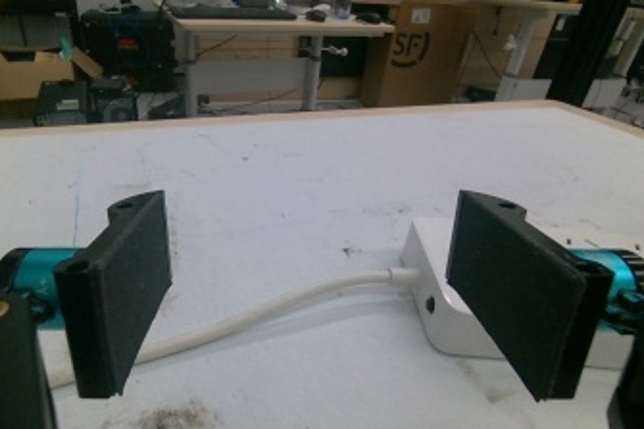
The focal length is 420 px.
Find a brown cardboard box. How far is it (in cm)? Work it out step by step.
Location: (416, 56)
Edges: (369, 45), (459, 63)
Apparent size = sqrt((459 - 369)^2 + (63 - 45)^2) = 92 px
Actual size ≈ 61.7 cm
Distance from the camera = focal length * actual size / apparent size = 420 * 61.7 / 92 = 281.7 cm
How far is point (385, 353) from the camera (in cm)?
21.1
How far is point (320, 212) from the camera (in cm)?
32.1
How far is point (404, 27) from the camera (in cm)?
247.9
